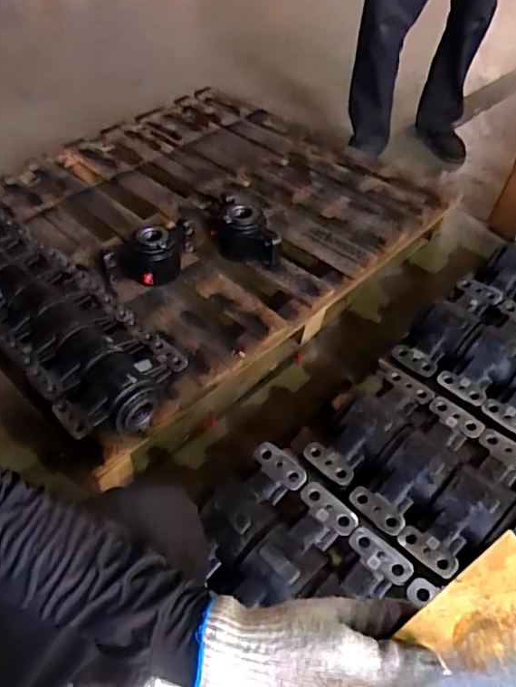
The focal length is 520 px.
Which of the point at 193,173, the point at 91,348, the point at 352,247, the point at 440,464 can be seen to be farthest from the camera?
the point at 193,173

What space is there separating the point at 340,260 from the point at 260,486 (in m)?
0.706

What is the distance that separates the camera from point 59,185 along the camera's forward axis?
4.894ft

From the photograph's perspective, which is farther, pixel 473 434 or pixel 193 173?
pixel 193 173

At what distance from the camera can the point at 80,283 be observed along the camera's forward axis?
1017 millimetres

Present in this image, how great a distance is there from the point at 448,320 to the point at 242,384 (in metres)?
0.408

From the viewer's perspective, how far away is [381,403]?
83.4cm

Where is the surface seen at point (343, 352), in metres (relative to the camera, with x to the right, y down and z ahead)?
(0.188, 0.022, 1.169)

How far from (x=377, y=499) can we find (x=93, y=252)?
0.861m

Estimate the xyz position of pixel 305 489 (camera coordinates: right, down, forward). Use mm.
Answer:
(65, 201, 704)

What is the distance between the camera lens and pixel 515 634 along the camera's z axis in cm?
31.3

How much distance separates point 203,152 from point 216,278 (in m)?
0.636

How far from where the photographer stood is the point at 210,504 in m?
0.667

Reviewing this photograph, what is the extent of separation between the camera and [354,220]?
143.1 cm

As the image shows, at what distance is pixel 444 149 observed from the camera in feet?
6.206

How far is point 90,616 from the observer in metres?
0.331

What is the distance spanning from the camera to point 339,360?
1151 millimetres

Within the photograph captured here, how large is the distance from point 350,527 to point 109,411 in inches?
15.88

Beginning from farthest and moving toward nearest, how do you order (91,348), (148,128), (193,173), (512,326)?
(148,128) > (193,173) > (512,326) > (91,348)

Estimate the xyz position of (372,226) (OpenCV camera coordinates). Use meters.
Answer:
(0.298, -0.305, 1.419)

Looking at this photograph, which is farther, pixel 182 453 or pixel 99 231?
pixel 99 231

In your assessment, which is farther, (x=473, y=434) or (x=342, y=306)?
(x=342, y=306)

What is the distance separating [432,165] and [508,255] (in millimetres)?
921
